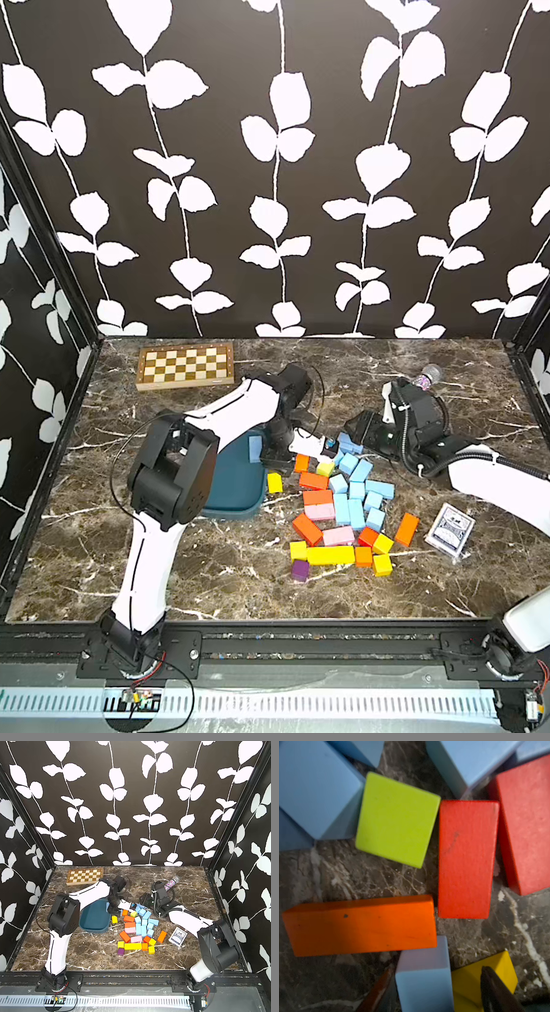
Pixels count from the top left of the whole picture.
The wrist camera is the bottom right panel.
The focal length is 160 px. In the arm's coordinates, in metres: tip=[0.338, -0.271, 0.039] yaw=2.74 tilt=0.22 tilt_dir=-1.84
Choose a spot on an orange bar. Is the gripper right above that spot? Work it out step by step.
Orange bar: at (361, 926)
Going straight down, the gripper lands at: (436, 973)
Offset right in the picture ≈ -0.044 m
Offset up in the picture ≈ 0.025 m
Picture right, in the arm's axes = (cos(yaw), sin(yaw)) = (cos(2.74), sin(2.74)) = (-0.920, 0.391)
Picture up, in the arm's axes = (-sin(yaw), cos(yaw)) = (-0.391, -0.920)
Move = offset right × picture right + offset up × picture up = -0.044 × (-0.920, 0.391) + 0.025 × (-0.391, -0.920) = (0.031, -0.040) m
Target = tip + move = (0.338, -0.271) + (0.031, -0.040) = (0.369, -0.311) m
Distance to move = √(0.031² + (-0.040)²) = 0.051 m
Lined up (within 0.02 m)? 0.051 ≥ 0.02, so no
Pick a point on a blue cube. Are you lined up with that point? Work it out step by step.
Blue cube: at (424, 989)
Going straight down, the gripper lands at: (436, 973)
Offset right in the picture ≈ -0.007 m
Offset up in the picture ≈ -0.004 m
Picture right, in the arm's axes = (cos(yaw), sin(yaw)) = (cos(2.74), sin(2.74)) = (-0.920, 0.391)
Picture up, in the arm's axes = (-sin(yaw), cos(yaw)) = (-0.391, -0.920)
Move = offset right × picture right + offset up × picture up = -0.007 × (-0.920, 0.391) + (-0.004) × (-0.391, -0.920) = (0.008, 0.001) m
Target = tip + move = (0.338, -0.271) + (0.008, 0.001) = (0.346, -0.270) m
Distance to move = √(0.008² + 0.001²) = 0.008 m
Lined up (within 0.02 m)? 0.008 < 0.02, so yes
